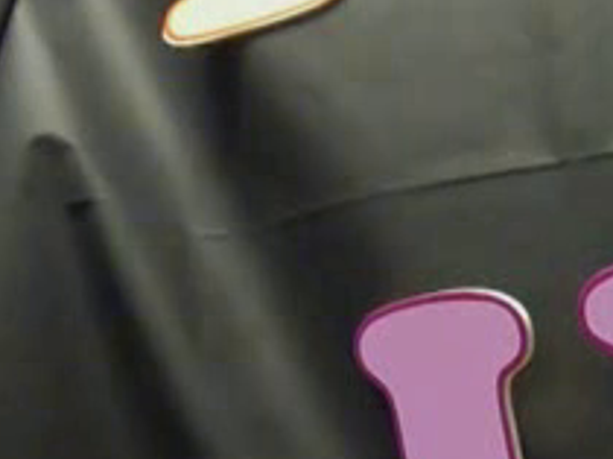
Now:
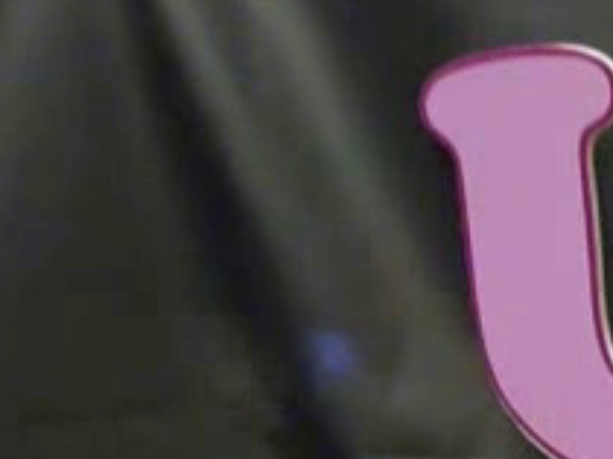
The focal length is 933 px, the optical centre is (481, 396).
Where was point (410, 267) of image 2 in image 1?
out of view
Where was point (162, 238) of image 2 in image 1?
out of view
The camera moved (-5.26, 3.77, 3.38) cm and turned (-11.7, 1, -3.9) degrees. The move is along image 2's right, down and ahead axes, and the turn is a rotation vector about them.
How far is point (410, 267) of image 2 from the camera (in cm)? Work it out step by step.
Match in image 1: out of view, so can't triangulate
Estimated depth ≈ 59.7 cm
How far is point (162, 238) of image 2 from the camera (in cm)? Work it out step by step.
Match in image 1: out of view, so can't triangulate
Estimated depth ≈ 62.5 cm
